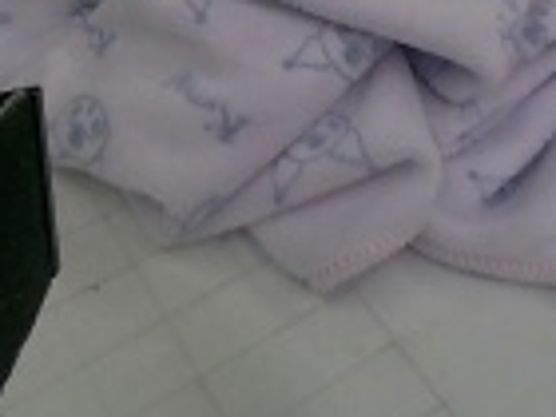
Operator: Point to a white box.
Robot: This photo doesn't show any white box.
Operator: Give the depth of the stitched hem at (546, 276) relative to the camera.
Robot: 23.6 cm
